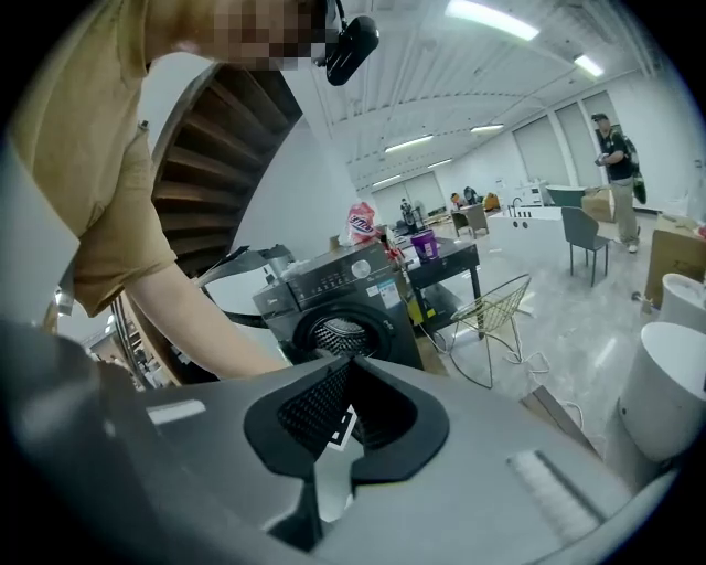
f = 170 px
hey which is further back, the machine seen at (343, 292) or the point at (255, 351) machine seen at (343, 292)
Find the depth of the point at (289, 142). Answer in m. Roughly is fine. Leave out the unit. 1.6
the depth at the point at (236, 192), in m? Roughly is fine. Leave out the unit. 1.6
From the camera, how far is the point at (480, 161), in m? Roughly is fine. Leave out the unit. 4.1
Could you figure out which of the point at (244, 232) and the point at (265, 263) is farther away? point at (244, 232)
Give me the range from the camera to the point at (375, 152). Answer in m. Roughly is fine. Leave out the unit. 3.6
how far away is the point at (236, 192) from the machine seen at (343, 292)
Answer in m. Roughly is fine. Leave out the unit. 2.0
